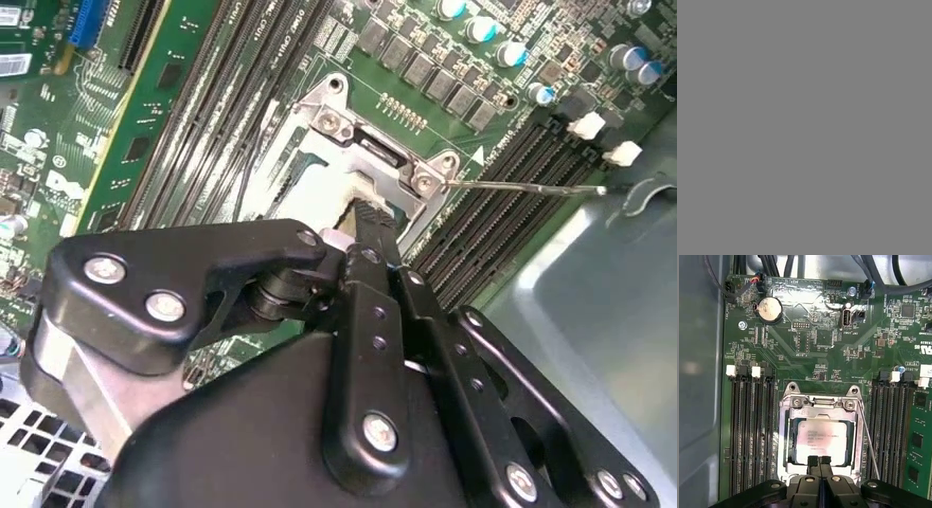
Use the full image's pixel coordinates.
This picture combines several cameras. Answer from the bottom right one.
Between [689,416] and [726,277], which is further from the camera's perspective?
[726,277]

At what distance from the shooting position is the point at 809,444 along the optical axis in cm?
18.1

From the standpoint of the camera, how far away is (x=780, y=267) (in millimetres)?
198

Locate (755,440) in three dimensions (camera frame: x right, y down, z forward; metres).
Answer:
(-0.045, 0.053, 0.187)

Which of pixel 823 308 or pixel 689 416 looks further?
pixel 823 308

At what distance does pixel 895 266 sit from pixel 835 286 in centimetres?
6.1

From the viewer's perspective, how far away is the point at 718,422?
18.5cm

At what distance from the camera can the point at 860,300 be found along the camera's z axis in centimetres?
18.6

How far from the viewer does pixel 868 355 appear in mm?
188

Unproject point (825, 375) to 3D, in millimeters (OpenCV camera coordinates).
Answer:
(18, -5, 188)

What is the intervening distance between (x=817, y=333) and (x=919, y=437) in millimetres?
123

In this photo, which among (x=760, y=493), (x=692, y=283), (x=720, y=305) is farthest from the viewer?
(x=720, y=305)

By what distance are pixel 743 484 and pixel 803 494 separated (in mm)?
116

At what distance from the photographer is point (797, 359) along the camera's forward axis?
186 millimetres

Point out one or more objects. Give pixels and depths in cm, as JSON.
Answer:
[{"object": "green memory stick", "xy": [917, 439], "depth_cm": 17.1}, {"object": "coin battery", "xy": [769, 310], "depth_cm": 17.8}]

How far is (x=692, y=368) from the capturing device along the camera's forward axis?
14.0 centimetres

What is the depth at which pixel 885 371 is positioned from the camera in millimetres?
169

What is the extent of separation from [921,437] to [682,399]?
0.179 meters
